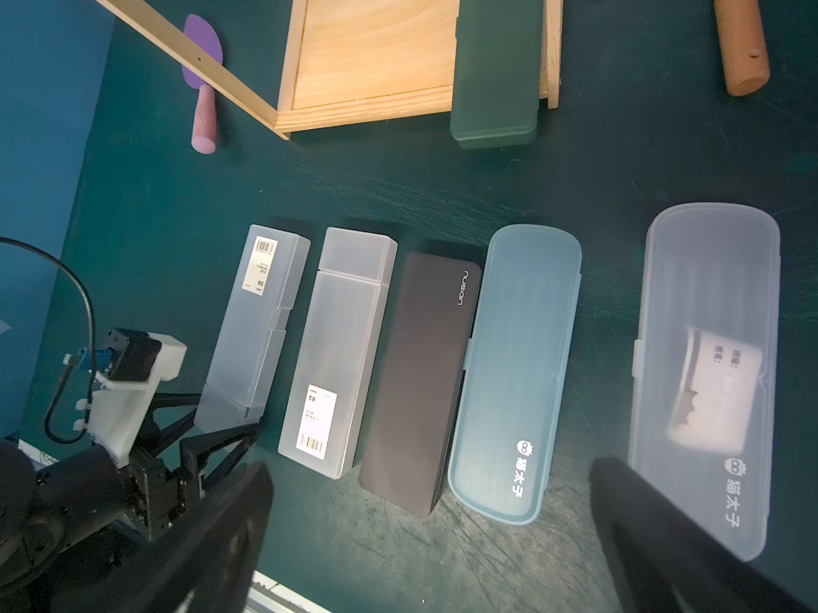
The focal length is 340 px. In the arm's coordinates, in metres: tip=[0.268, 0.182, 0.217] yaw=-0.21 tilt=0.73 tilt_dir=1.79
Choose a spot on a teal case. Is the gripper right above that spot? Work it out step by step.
Teal case: at (516, 358)
Where the gripper would land: (507, 406)
Offset right in the picture ~ 0.008 m
Offset up in the picture ~ 0.034 m
Picture right, in the arm's axes = (cos(yaw), sin(yaw)) = (cos(-0.21), sin(-0.21)) = (0.978, -0.208)
Picture up, in the arm's axes = (-sin(yaw), cos(yaw)) = (0.208, 0.978)
Move = offset right * picture right + offset up * picture up = 0.008 * (0.978, -0.208) + 0.034 * (0.208, 0.978) = (0.015, 0.032) m
Target = tip + move = (0.268, 0.182) + (0.015, 0.032) = (0.283, 0.214) m
Distance to move = sqrt(0.015**2 + 0.032**2) = 0.035 m
Lined up (within 0.02 m)? 0.035 >= 0.02, so no
